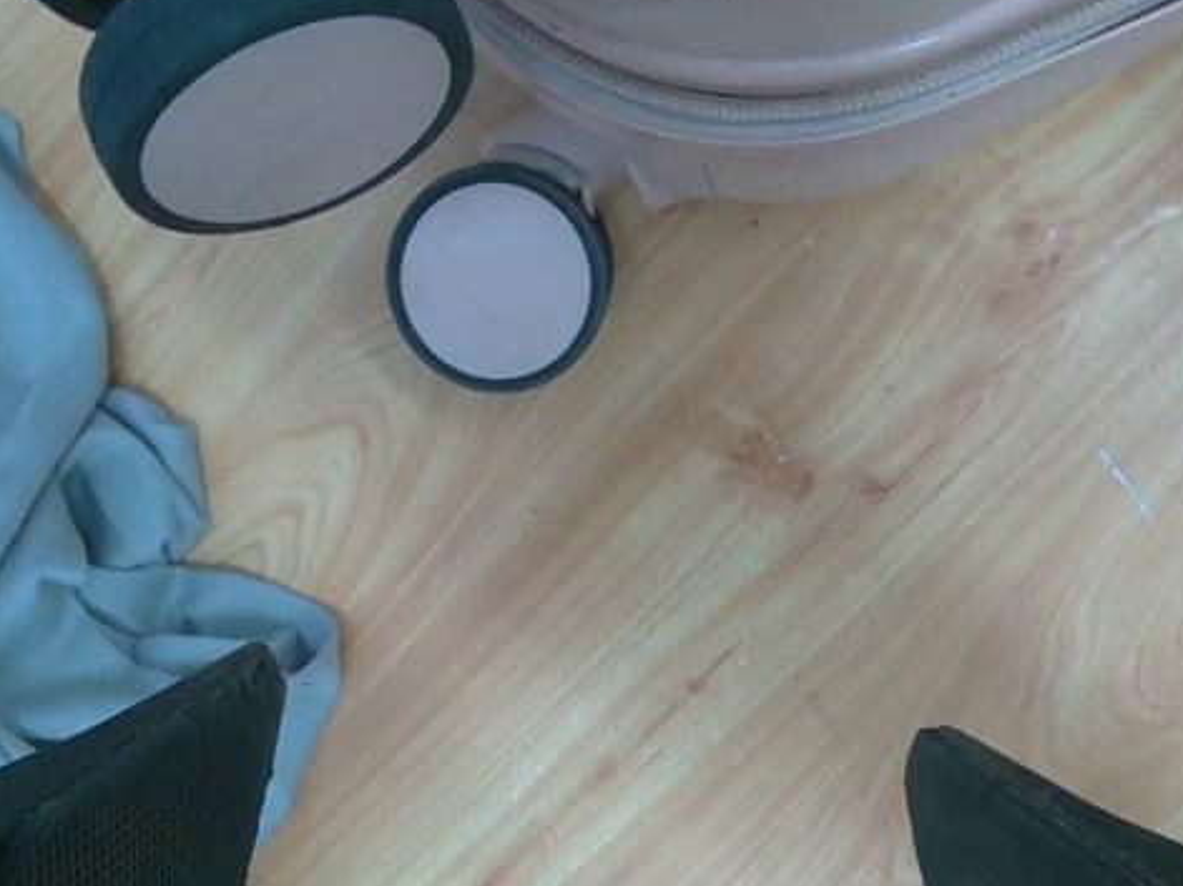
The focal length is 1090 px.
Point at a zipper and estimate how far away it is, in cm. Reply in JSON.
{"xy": [646, 106], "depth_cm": 22.0}
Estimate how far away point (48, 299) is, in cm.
32.1
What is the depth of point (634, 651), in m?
0.319
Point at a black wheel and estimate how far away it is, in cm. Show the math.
Location: (501, 259)
Opposite edges: (499, 164), (499, 392)
Span in the image = 392 - 164 = 228 px
Physical span ≈ 5.5 cm
Distance from the camera = focal length * physical span / span in the image = 1090 * 5.5 / 228 = 26.3 cm
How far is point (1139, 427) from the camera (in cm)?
28.9
